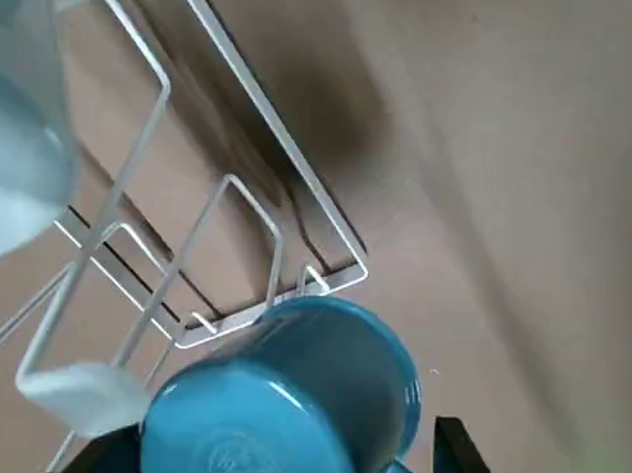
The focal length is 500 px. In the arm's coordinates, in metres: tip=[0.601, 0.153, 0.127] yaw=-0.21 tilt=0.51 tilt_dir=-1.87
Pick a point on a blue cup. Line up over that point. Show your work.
Blue cup: at (273, 439)
Spot straight below the gripper: (291, 424)
Gap right in the image ~ -0.001 m
Gap up in the image ~ 0.026 m, ignoring height (the point only appears below the landing spot because of the viewpoint)
Image right, in the arm's axes = (cos(yaw), sin(yaw)) = (cos(-0.21), sin(-0.21)) = (0.978, -0.208)
Image up, in the arm's axes = (-sin(yaw), cos(yaw)) = (0.208, 0.978)
Move = gap right * image right + gap up * image up = -0.001 * (0.978, -0.208) + 0.026 * (0.208, 0.978) = (0.004, 0.026) m
New position = tip + move = (0.601, 0.153) + (0.004, 0.026) = (0.605, 0.179) m
Length of the move = sqrt(0.004**2 + 0.026**2) = 0.026 m
Lined up before moving (within 0.02 m)? 0.026 >= 0.02, so no
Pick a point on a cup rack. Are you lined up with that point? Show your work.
Cup rack: at (182, 339)
Spot straight below the gripper: (291, 424)
Gap right in the image ~ -0.086 m
Gap up in the image ~ -0.088 m, ignoring height (the point only appears above the landing spot because of the viewpoint)
Image right, in the arm's axes = (cos(yaw), sin(yaw)) = (cos(-0.21), sin(-0.21)) = (0.978, -0.208)
Image up, in the arm's axes = (-sin(yaw), cos(yaw)) = (0.208, 0.978)
Move = gap right * image right + gap up * image up = -0.086 * (0.978, -0.208) + (-0.088) * (0.208, 0.978) = (-0.102, -0.068) m
New position = tip + move = (0.601, 0.153) + (-0.102, -0.068) = (0.499, 0.085) m
Length of the move = sqrt((-0.102)**2 + (-0.068)**2) = 0.123 m
Lined up (within 0.02 m)? 0.123 >= 0.02, so no
